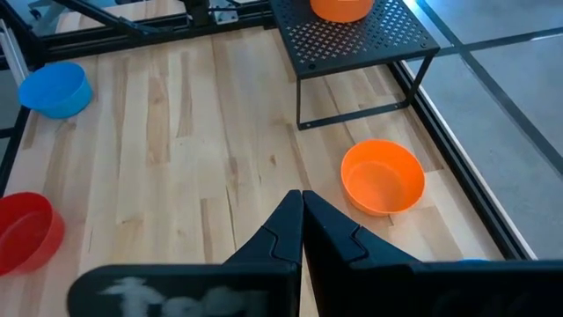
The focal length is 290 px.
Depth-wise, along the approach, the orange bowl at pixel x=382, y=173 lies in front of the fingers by 0.33 m.
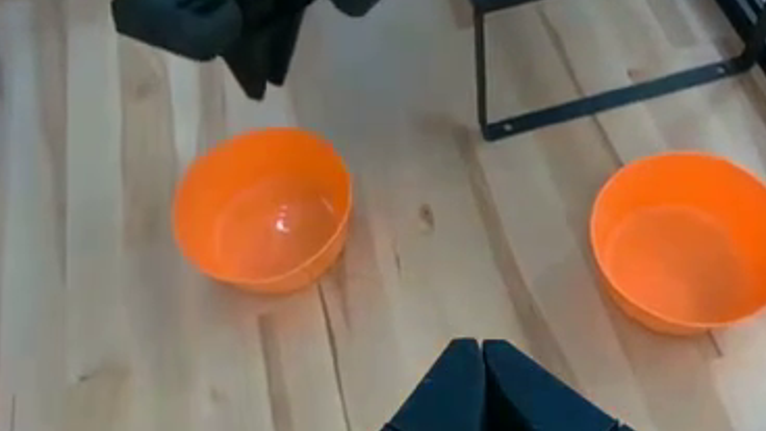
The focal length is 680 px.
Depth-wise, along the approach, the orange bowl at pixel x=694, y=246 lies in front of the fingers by 0.32 m.
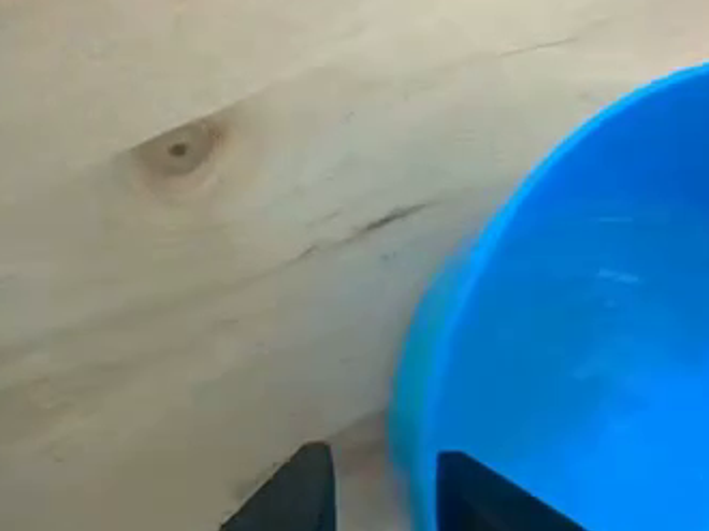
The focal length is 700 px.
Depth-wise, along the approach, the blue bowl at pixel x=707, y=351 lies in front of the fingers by 0.04 m.
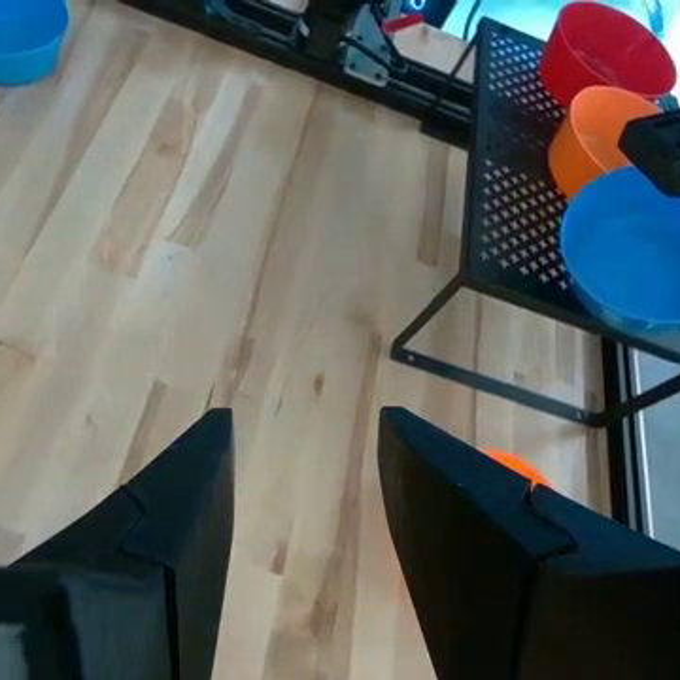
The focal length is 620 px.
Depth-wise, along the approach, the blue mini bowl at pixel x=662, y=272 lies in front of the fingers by 0.33 m.
